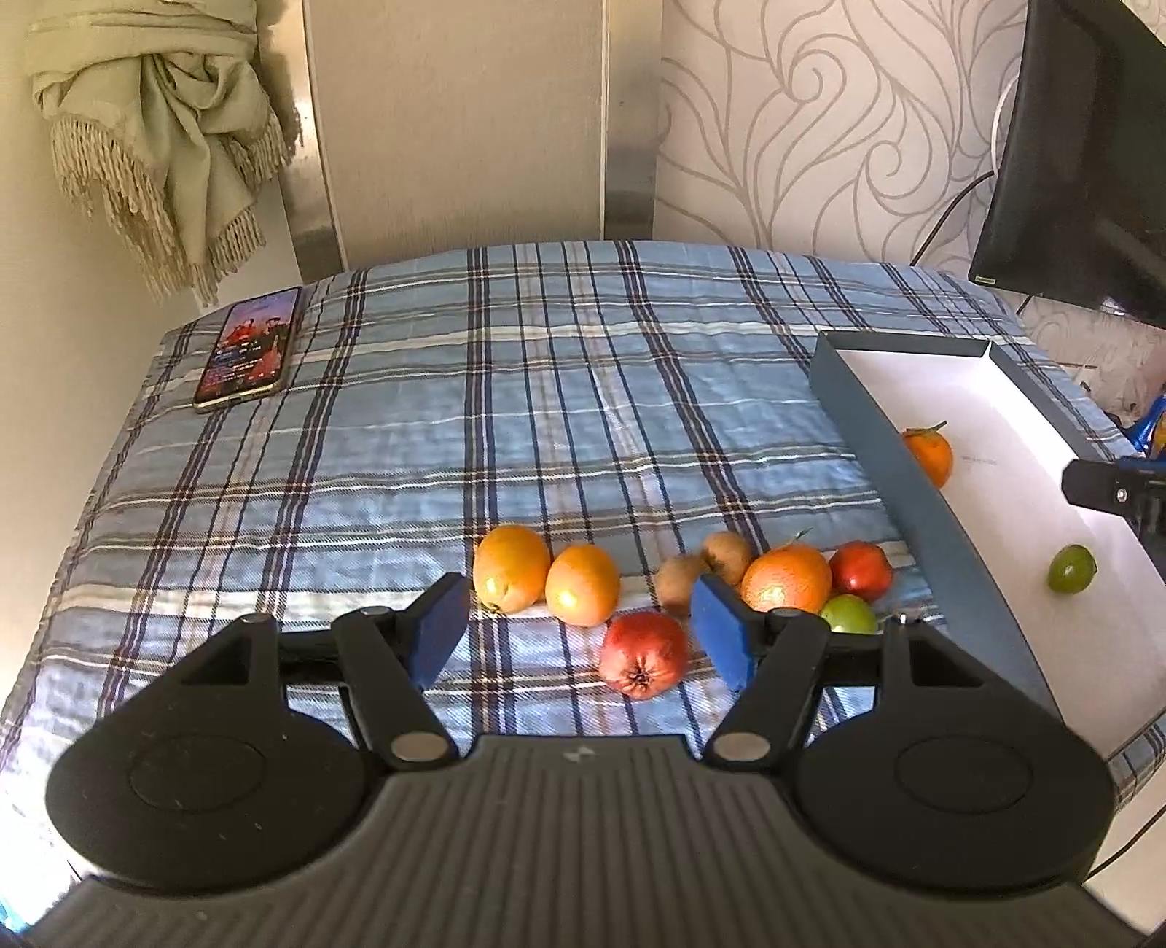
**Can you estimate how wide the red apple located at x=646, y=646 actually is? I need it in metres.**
around 0.031 metres

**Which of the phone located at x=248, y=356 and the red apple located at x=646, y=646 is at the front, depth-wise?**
the red apple

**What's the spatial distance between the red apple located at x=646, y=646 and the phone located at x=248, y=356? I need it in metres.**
around 0.361 metres

